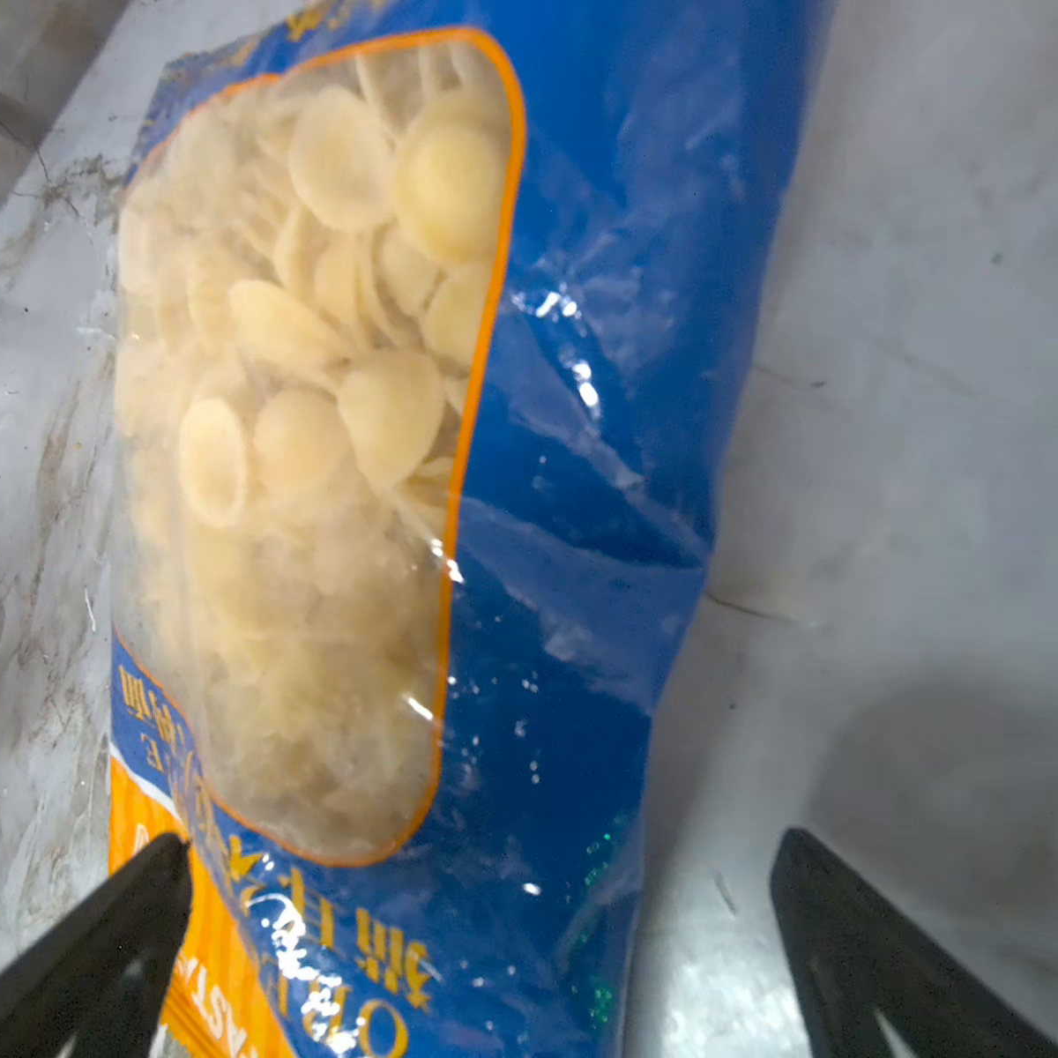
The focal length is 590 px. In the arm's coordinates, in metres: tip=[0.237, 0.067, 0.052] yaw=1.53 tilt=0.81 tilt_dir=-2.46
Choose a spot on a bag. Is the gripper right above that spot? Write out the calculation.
Bag: at (451, 207)
Spot straight below the gripper: (476, 864)
Error right in the image ≈ 0.013 m (measured in the arm's xy plane; from this camera angle, the point appears left of the landing spot)
Error up in the image ≈ 0.087 m
Image right, in the arm's axes = (cos(yaw), sin(yaw)) = (cos(1.53), sin(1.53)) = (0.041, 0.999)
Image up, in the arm's axes = (-sin(yaw), cos(yaw)) = (-0.999, 0.041)
Move = error right × image right + error up × image up = 0.013 × (0.041, 0.999) + 0.087 × (-0.999, 0.041) = (-0.086, 0.017) m
Target = tip + move = (0.237, 0.067) + (-0.086, 0.017) = (0.151, 0.084) m
Length of the move = √((-0.086)² + 0.017²) = 0.088 m
Lined up (within 0.02 m)? 0.088 ≥ 0.02, so no
